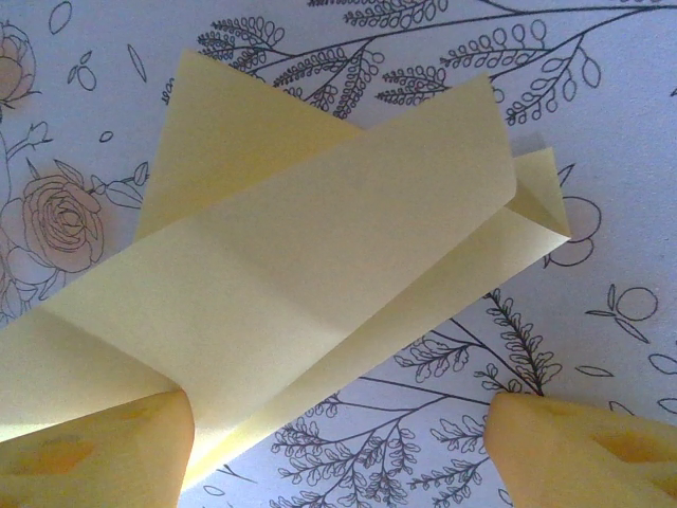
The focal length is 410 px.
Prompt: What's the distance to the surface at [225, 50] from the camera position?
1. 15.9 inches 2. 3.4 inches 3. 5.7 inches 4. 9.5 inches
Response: 2

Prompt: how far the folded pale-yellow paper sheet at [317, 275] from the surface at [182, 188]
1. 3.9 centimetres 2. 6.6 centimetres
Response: 1

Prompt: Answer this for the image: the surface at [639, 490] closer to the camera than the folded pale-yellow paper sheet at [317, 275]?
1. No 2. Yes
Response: 2

